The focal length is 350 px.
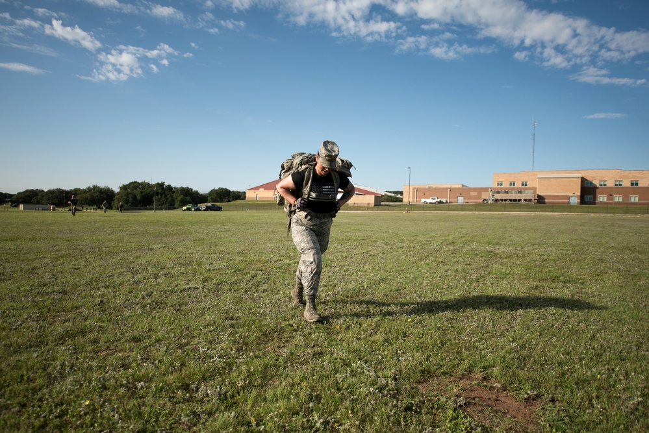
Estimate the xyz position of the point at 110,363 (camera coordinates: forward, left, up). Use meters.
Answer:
(3.60, 2.23, -1.53)

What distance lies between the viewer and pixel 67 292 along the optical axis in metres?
6.25

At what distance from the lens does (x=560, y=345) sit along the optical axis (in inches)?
166

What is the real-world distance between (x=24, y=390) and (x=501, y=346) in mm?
4915

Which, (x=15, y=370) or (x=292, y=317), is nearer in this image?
(x=15, y=370)

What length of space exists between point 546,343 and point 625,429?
164 centimetres

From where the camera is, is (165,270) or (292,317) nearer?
(292,317)

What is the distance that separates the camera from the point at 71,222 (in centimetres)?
2455

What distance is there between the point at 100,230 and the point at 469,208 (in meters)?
62.5

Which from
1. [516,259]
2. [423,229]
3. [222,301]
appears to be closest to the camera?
[222,301]

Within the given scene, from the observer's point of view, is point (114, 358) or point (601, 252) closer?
point (114, 358)

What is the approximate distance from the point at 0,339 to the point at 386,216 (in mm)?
39808

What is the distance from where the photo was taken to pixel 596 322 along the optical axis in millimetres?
5117

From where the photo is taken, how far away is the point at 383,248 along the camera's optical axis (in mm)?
12734

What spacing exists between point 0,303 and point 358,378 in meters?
5.83

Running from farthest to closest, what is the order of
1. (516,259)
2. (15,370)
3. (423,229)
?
(423,229), (516,259), (15,370)

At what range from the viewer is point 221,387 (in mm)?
3203

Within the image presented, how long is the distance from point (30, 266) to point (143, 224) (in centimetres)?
1623

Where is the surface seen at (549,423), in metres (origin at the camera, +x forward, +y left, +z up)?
(2.81, -1.83, -1.69)

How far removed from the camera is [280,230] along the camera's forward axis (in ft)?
65.9

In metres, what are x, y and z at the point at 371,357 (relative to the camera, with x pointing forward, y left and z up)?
(3.85, -0.52, -1.57)

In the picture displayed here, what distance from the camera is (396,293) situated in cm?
655

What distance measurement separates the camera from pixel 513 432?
2.72 m
